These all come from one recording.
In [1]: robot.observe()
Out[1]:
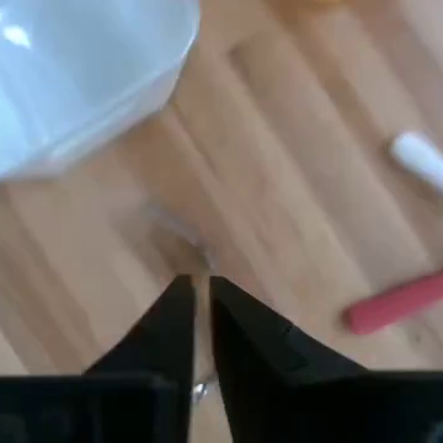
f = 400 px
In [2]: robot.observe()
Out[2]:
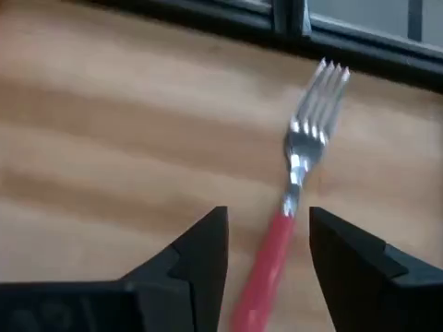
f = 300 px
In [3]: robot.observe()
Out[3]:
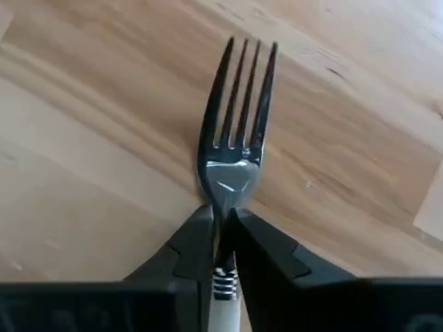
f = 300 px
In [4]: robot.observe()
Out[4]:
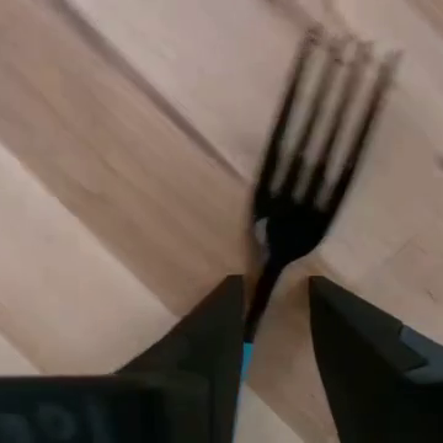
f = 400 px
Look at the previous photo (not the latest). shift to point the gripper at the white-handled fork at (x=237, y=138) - Right by 0 cm, up by 3 cm.
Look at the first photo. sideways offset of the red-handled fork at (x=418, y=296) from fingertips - Right by 15 cm.
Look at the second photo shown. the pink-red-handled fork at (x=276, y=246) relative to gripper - Right by 1 cm, down by 5 cm, forward by 5 cm.
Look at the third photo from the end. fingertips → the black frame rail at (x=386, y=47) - 17 cm.
